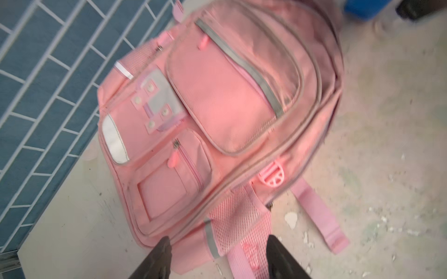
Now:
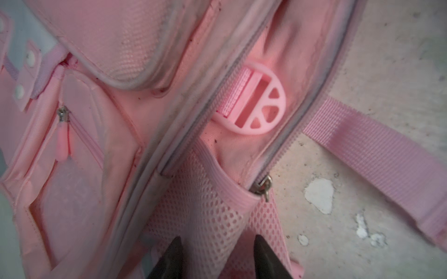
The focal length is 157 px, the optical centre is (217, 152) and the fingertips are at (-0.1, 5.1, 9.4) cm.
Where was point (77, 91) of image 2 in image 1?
[191, 139]
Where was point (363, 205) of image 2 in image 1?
[308, 228]
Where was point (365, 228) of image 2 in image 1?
[307, 239]
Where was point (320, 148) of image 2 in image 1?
[295, 198]
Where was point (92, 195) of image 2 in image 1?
[183, 189]
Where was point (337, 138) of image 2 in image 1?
[302, 196]
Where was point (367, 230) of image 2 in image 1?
[307, 240]
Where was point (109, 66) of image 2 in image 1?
[219, 142]
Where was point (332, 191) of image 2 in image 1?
[296, 219]
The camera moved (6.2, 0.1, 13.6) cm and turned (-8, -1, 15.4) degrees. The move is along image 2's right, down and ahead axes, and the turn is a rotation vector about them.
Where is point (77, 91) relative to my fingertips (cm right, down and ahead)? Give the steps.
Same point in image 1: (191, 139)
Lens distortion: small
With the camera's turn undone = (191, 139) rotated by (8, 1, -15.4) degrees = (188, 124)
Parallax in x = 188 − 77 = 111 px
Pixels from centre = 188 − 217 = -29 px
Depth = (focal length × move right − pixels from centre × move ahead) ÷ parallax = (157 × 6.2 − (-29) × 13.6) ÷ 111 = (973.4 − (-394.4)) ÷ 111 = 1367.8 ÷ 111 = 12.3 cm
Right of the camera ≈ -11.0 cm
Down from the camera ≈ -4.5 cm
From the fingertips = (right, down, depth) − fingertips = (-11.0, -4.5, 12.3) − (-0.1, 5.1, 9.4) = (-10.9, -9.6, 2.9) cm
Is that point where the fingertips would close? no
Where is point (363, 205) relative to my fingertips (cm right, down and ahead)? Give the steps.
Same point in image 1: (308, 228)
Lens distortion: small
With the camera's turn undone = (308, 228) rotated by (8, 1, -15.4) degrees = (321, 178)
Parallax in x = 321 − 363 = -42 px
Pixels from centre = 321 − 217 = 104 px
Depth = (focal length × move right − pixels from centre × move ahead) ÷ parallax = (157 × 6.2 − 104 × 13.6) ÷ (-42) = (973.4 − 1414.4) ÷ (-42) = -441 ÷ (-42) = 10.5 cm
Right of the camera ≈ 9.9 cm
Down from the camera ≈ 3.3 cm
From the fingertips = (right, down, depth) − fingertips = (9.9, 3.3, 10.5) − (-0.1, 5.1, 9.4) = (10.0, -1.8, 1.1) cm
Is that point where the fingertips would close? no
